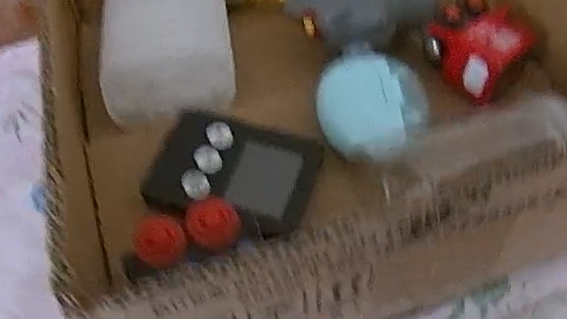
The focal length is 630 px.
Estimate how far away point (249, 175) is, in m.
0.260
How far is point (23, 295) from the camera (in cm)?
24.7
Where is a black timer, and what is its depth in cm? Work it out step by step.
Pixel: (262, 171)
Edges: (159, 153), (310, 195)
Size in the image = √((310 - 159)² + (195 - 153)²) = 157 px
Real size ≈ 6.9 cm
Depth = focal length × real size / size in the image = 630 × 6.9 / 157 = 27.7 cm
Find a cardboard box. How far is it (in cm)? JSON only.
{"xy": [364, 258], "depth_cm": 20.0}
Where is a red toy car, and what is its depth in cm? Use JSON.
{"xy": [481, 45], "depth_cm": 28.4}
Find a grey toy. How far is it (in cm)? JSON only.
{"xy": [350, 11], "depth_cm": 28.5}
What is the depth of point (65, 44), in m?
0.272
